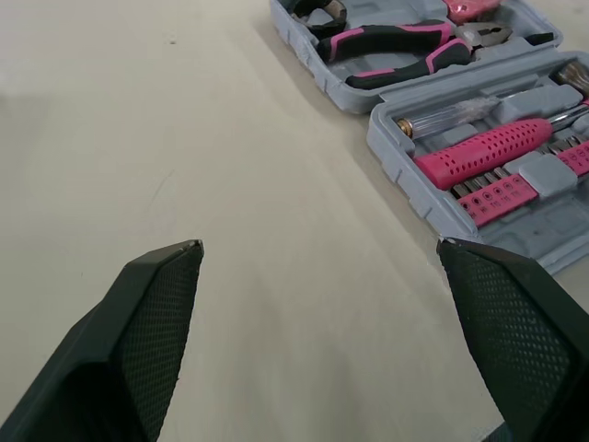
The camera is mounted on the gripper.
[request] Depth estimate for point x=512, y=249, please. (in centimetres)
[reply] 17.3
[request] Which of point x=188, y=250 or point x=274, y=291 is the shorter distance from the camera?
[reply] point x=188, y=250
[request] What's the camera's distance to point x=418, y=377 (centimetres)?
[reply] 14.6
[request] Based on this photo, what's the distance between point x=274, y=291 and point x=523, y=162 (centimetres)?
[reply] 15.4
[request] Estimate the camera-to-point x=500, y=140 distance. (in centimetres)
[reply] 20.0
